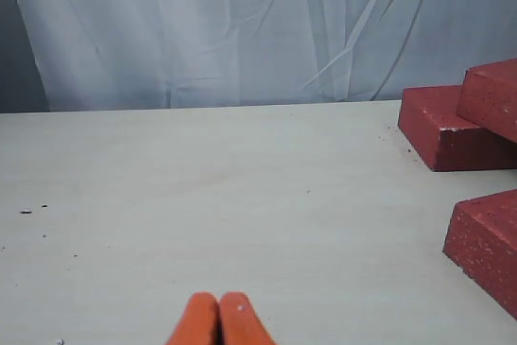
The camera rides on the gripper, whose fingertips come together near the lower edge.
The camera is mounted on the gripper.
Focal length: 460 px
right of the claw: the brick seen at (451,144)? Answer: yes
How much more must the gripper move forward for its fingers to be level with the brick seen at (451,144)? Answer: Roughly 36.3cm ahead of the tips.
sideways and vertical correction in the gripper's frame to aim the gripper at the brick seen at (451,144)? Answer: Move 23.8cm to the right and 3.6cm down.
